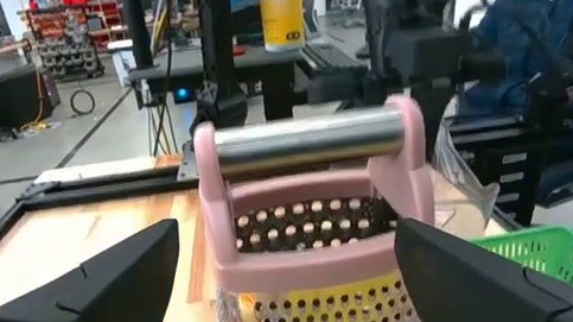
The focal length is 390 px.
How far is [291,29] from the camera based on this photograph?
997 mm

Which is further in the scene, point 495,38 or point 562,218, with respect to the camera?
point 562,218

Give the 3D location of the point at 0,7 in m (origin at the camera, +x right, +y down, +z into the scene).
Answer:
(-3.335, -1.789, 4.193)

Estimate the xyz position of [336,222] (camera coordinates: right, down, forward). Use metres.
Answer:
(0.031, 0.040, 0.251)

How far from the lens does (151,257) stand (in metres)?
0.081

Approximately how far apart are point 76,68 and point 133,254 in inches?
216.25

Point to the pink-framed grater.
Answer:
(317, 239)

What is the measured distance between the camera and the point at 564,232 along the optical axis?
408mm

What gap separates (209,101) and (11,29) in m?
5.014

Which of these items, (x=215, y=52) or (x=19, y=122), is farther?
(x=19, y=122)

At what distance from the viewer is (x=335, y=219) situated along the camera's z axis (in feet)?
0.821

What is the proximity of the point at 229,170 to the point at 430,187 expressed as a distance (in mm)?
96

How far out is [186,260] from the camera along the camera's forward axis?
498 millimetres

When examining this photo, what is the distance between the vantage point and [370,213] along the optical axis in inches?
9.76

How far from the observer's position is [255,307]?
18.3 cm

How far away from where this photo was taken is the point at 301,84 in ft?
3.459

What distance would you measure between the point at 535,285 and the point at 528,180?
2.653ft

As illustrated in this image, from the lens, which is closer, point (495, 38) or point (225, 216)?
point (225, 216)
